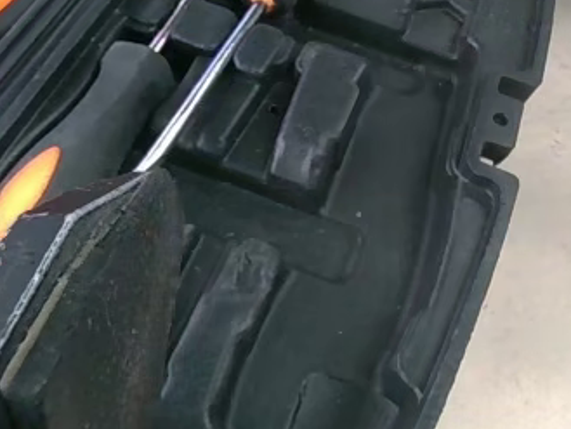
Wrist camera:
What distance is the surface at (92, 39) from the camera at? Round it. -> ~8 inches.
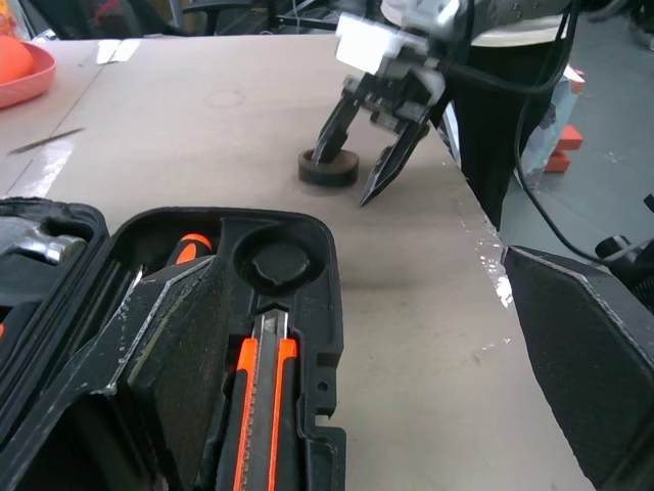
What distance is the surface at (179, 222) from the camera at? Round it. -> ~10 inches.
